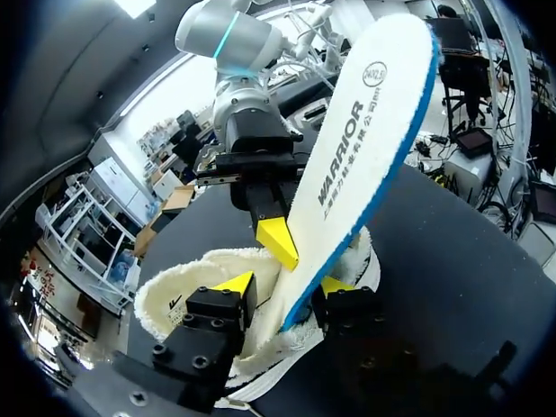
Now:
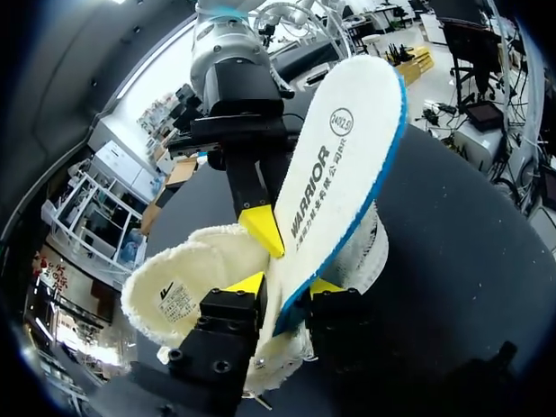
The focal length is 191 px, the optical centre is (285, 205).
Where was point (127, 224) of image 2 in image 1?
[119, 244]
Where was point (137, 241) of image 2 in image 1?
[128, 262]
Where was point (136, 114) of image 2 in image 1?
[137, 135]
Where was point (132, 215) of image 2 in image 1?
[125, 236]
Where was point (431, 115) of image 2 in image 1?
[423, 147]
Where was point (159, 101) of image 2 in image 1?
[160, 124]
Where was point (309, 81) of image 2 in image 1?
[306, 115]
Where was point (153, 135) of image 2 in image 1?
[151, 158]
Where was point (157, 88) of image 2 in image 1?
[160, 111]
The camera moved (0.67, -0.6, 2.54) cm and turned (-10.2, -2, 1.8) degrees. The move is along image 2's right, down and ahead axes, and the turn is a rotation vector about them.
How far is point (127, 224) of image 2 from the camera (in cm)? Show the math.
In image 1: (119, 244)
Lens distortion: too large to triangulate
Depth by eye ≈ 244.1 cm
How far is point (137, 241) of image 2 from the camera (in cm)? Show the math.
In image 1: (128, 262)
Lens distortion: too large to triangulate
Depth by eye ≈ 242.4 cm
